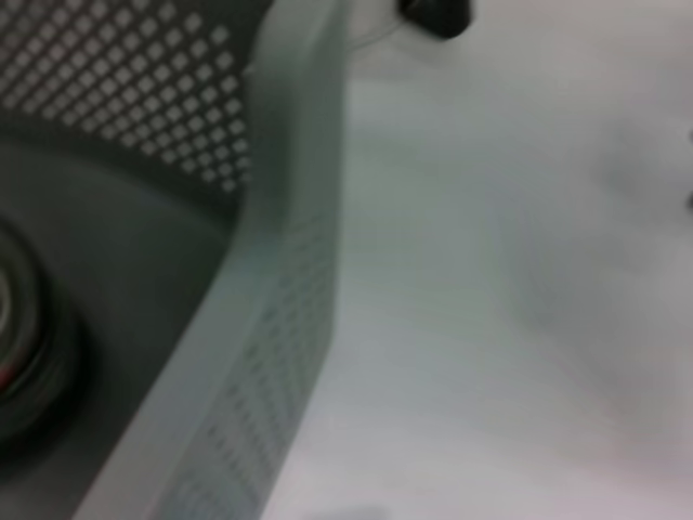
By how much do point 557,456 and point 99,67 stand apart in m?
0.228

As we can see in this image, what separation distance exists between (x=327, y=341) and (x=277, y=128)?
0.542 feet

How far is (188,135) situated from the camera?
0.856 ft

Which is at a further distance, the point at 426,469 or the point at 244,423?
the point at 426,469

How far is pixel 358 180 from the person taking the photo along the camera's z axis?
0.323 meters

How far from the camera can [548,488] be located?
9.86 inches

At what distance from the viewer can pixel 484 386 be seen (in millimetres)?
270

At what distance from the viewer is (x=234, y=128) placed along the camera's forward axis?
243 millimetres

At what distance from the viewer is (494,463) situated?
0.254 metres

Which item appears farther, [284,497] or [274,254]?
[284,497]

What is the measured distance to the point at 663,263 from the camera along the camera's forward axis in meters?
0.300

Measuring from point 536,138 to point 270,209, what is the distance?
25.4 centimetres

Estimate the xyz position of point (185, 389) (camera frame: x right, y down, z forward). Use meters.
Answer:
(-0.025, 0.020, 0.108)

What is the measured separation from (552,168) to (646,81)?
8.5cm

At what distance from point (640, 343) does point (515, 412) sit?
0.064 meters

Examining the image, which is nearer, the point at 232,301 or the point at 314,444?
the point at 232,301

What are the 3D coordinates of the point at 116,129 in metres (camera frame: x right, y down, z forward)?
(-0.094, -0.057, 0.281)

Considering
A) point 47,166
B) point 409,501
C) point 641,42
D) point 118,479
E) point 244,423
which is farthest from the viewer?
point 641,42

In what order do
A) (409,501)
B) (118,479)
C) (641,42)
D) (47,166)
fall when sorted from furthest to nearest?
(641,42) → (47,166) → (409,501) → (118,479)

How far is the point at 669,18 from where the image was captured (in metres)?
0.386

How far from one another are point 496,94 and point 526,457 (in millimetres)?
192

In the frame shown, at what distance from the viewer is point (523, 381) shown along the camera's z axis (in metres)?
0.271

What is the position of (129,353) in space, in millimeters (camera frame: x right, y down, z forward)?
(-86, 36, 272)
